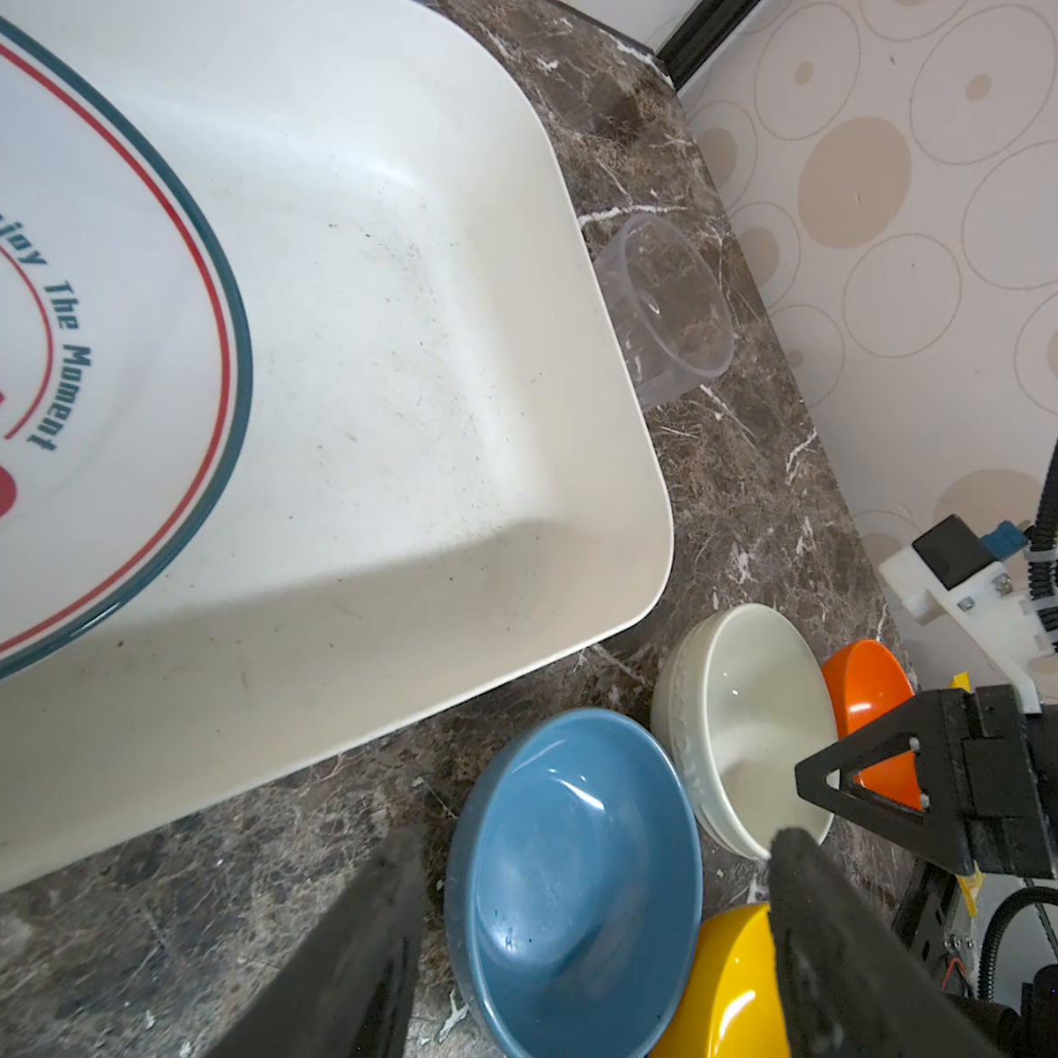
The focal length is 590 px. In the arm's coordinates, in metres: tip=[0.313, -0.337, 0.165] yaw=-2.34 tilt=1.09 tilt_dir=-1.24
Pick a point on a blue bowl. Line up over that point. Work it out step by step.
Blue bowl: at (572, 880)
Where the gripper would land: (286, 853)
Error right in the image ~ 0.114 m
Error up in the image ~ -0.012 m
Image right, in the arm's axes = (cos(yaw), sin(yaw)) = (cos(-2.34), sin(-2.34)) = (-0.696, -0.718)
Image up, in the arm's axes = (-sin(yaw), cos(yaw)) = (0.718, -0.696)
Move = error right * image right + error up * image up = 0.114 * (-0.696, -0.718) + (-0.012) * (0.718, -0.696) = (-0.088, -0.073) m
Goal = tip + move = (0.313, -0.337) + (-0.088, -0.073) = (0.225, -0.410) m
Length of the move = sqrt((-0.088)**2 + (-0.073)**2) = 0.114 m
Lined up to begin with (within 0.02 m)? 0.114 >= 0.02, so no
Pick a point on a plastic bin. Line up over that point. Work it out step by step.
Plastic bin: at (398, 367)
Where the gripper would land: (286, 853)
Error right in the image ~ 0.007 m
Error up in the image ~ 0.189 m
Image right, in the arm's axes = (cos(yaw), sin(yaw)) = (cos(-2.34), sin(-2.34)) = (-0.696, -0.718)
Image up, in the arm's axes = (-sin(yaw), cos(yaw)) = (0.718, -0.696)
Move = error right * image right + error up * image up = 0.007 * (-0.696, -0.718) + 0.189 * (0.718, -0.696) = (0.131, -0.137) m
Goal = tip + move = (0.313, -0.337) + (0.131, -0.137) = (0.444, -0.474) m
Length of the move = sqrt(0.131**2 + (-0.137)**2) = 0.190 m
Lined up to begin with (within 0.02 m)? 0.190 >= 0.02, so no
